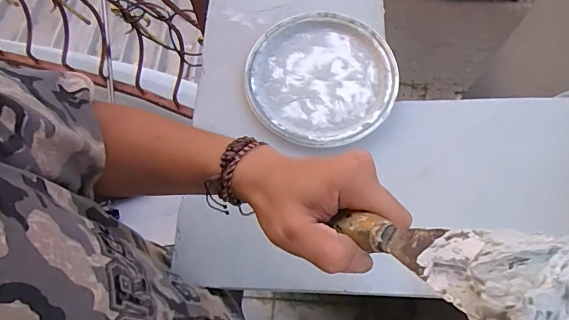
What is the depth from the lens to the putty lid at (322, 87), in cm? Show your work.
Opposite edges: (244, 80), (399, 80)
Actual size across the view ~ 18.3 cm
Size in pixels = 399 - 244 = 155 px
Focal length ~ 420 px
Depth = focal length * actual size / size in pixels = 420 * 18.3 / 155 = 49.6 cm
